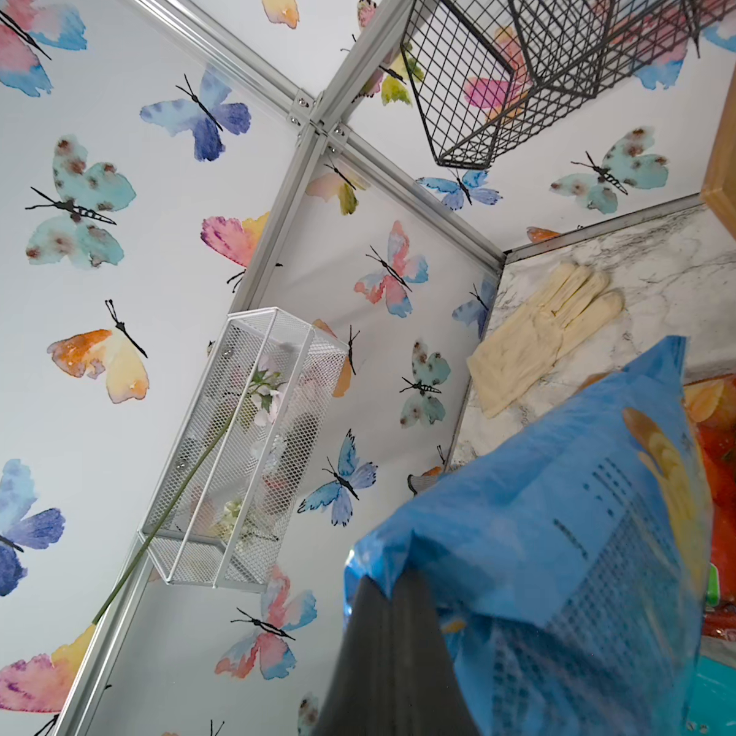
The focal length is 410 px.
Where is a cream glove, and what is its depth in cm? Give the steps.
Pixel: (563, 315)
Edges: (474, 385), (605, 275)
Apparent span = √((605 − 474)² + (385 − 275)²) = 171 px
Actual span ≈ 23.9 cm
Depth = focal length × actual span ÷ apparent span = 410 × 23.9 ÷ 171 = 57.3 cm
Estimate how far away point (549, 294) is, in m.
0.619
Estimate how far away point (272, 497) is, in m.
0.425
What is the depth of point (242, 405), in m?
0.507
